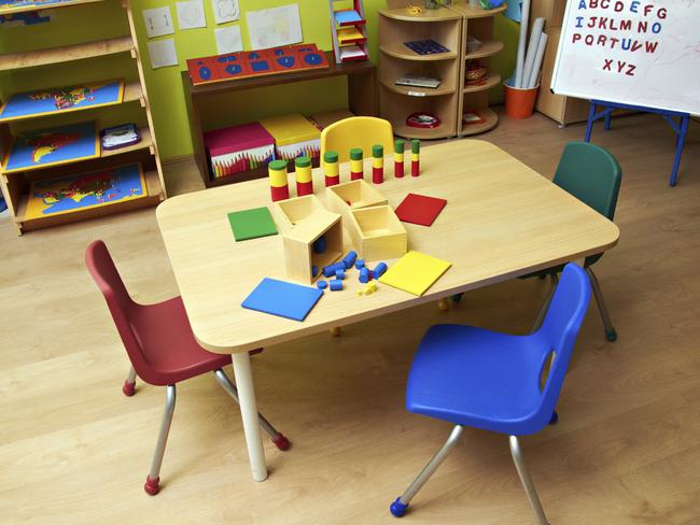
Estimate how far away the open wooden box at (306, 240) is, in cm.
183.6
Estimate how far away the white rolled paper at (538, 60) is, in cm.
446.1
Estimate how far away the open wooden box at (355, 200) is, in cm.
214.6
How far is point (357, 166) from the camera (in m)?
2.293
